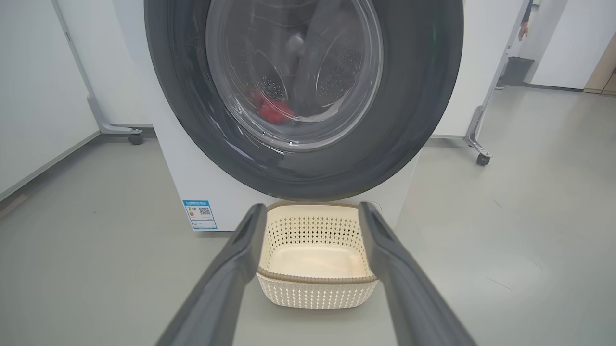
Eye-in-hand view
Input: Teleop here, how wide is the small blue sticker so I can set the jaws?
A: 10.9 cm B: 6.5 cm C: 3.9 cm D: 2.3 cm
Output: B
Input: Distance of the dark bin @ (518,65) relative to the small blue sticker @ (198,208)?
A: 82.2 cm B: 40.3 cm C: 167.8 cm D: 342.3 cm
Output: D
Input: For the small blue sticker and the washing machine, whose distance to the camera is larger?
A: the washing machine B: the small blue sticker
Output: B
